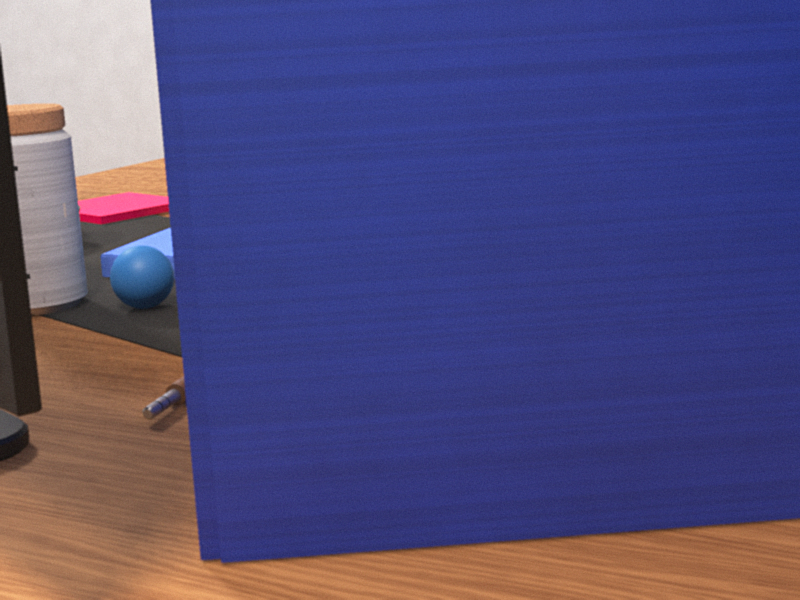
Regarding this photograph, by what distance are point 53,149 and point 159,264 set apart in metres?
0.10

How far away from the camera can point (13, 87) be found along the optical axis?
4.82 metres

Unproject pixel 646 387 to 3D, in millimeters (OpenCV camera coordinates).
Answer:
(86, 30, 482)

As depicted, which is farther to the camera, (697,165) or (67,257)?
(67,257)

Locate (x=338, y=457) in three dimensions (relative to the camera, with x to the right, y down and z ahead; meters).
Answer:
(-0.021, 0.054, 0.479)

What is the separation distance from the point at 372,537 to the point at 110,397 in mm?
249

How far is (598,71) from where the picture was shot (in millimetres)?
456

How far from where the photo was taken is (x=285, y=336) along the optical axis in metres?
0.47

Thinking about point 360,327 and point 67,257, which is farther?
point 67,257

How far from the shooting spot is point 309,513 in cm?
48.3

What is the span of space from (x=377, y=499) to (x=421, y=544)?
2.3 centimetres

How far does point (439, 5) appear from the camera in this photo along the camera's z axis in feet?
1.47

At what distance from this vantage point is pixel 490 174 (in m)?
0.46

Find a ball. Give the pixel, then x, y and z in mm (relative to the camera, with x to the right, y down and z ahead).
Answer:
(142,277), at (-158, -14, 855)

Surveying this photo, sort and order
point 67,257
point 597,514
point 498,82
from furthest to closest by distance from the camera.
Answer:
point 67,257 → point 597,514 → point 498,82

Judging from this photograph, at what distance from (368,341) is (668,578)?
12.7cm

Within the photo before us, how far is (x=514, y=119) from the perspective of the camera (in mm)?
458

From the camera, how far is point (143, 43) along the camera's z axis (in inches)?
181.99
